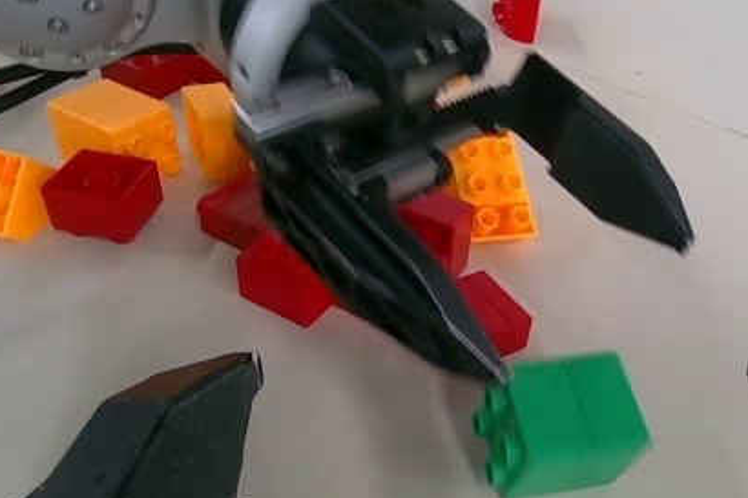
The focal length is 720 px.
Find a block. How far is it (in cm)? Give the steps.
Location: (562, 424)
Opposite edges: (481, 439), (638, 407)
Size in pixels = sqrt((638 - 481)^2 + (439 - 407)^2) = 160 px
True size ≈ 4.8 cm
Distance = focal length * true size / size in pixels = 720 * 4.8 / 160 = 21.6 cm
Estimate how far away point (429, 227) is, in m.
0.270
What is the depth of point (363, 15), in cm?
18.2
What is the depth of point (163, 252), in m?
0.277
